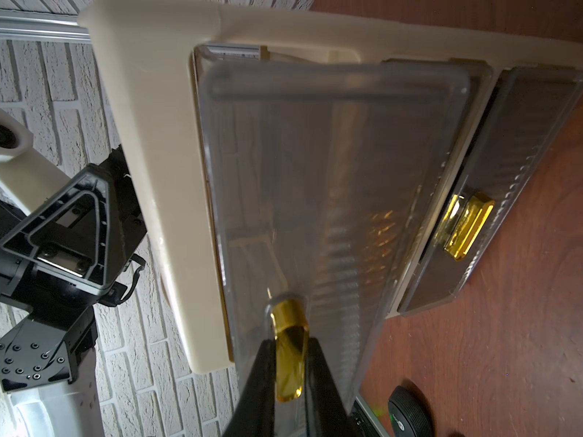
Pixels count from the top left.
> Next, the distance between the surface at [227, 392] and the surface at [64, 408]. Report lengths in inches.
~21.4 in
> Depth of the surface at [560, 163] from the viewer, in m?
~0.161 m
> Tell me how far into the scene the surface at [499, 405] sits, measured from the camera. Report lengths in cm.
~22.5 cm
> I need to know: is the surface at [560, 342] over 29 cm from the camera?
nope
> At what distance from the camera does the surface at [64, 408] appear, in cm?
~26.5 cm
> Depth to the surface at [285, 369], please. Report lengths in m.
~0.085 m
